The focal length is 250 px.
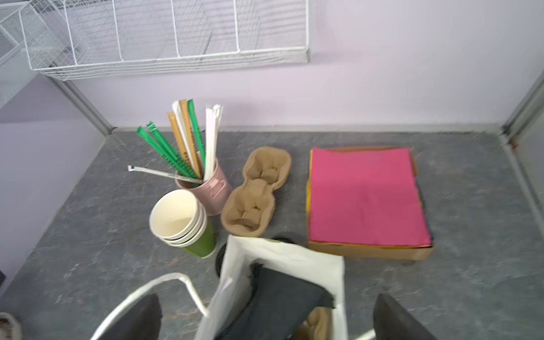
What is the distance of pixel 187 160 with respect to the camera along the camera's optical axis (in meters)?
0.543

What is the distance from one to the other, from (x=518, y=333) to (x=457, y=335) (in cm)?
8.4

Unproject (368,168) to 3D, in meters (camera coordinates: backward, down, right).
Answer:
(-0.513, -0.003, 0.199)

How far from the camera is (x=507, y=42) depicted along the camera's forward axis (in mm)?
471

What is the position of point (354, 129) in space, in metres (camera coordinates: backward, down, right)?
(-0.670, -0.104, 0.222)

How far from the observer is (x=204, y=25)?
21.20 inches

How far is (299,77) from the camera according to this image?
1.982 feet

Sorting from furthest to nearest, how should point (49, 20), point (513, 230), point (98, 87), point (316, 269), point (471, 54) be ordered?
point (98, 87), point (49, 20), point (471, 54), point (513, 230), point (316, 269)

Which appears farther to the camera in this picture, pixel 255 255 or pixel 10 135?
pixel 10 135

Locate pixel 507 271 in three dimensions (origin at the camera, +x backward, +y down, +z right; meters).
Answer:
(-0.421, 0.159, 0.393)

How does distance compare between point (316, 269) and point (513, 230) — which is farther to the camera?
point (513, 230)

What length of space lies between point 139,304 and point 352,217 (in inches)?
16.98

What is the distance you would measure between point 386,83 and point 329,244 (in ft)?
1.239

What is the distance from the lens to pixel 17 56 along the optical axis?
0.502 metres

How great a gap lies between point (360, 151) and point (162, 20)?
52.1 cm

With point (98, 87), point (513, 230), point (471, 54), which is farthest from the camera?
point (98, 87)

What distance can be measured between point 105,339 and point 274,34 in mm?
555

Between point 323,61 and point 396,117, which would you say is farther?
point 396,117

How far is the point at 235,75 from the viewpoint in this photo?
2.070 ft

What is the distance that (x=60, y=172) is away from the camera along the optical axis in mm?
747

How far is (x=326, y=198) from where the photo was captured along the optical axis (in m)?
0.500

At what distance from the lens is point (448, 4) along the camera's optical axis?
17.42 inches

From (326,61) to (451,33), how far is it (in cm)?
23.5
